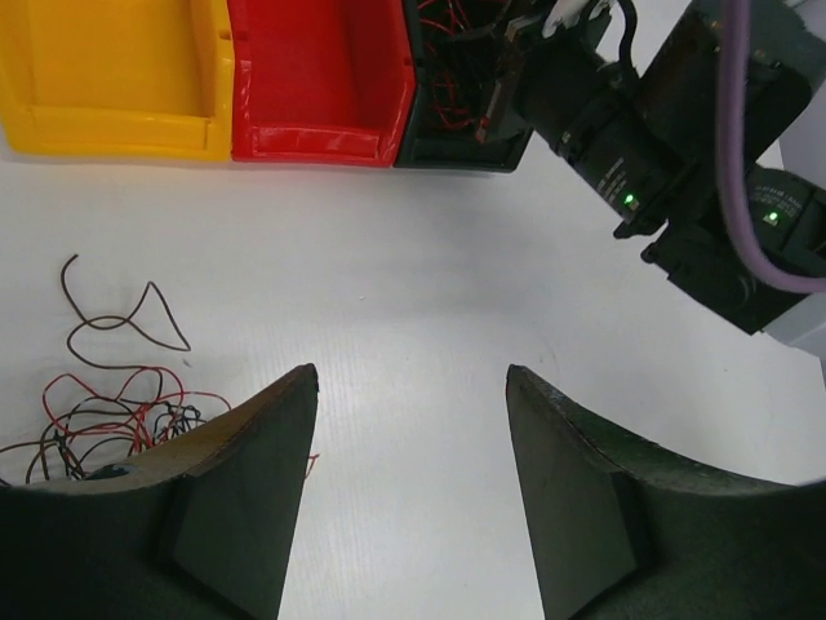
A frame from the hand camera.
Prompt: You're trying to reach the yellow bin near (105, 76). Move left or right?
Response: left

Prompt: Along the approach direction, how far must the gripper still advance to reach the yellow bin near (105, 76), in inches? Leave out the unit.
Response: 9.9

